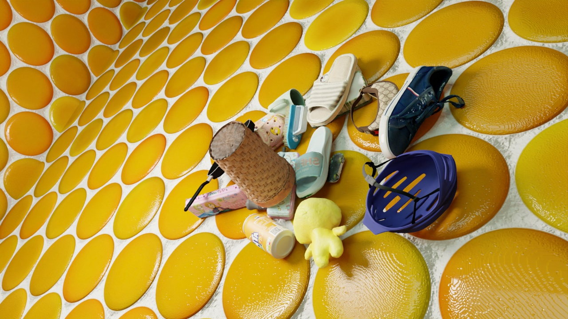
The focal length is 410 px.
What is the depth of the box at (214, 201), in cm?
127.4
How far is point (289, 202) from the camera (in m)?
1.139
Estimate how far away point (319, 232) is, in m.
0.939
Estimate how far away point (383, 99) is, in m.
1.081
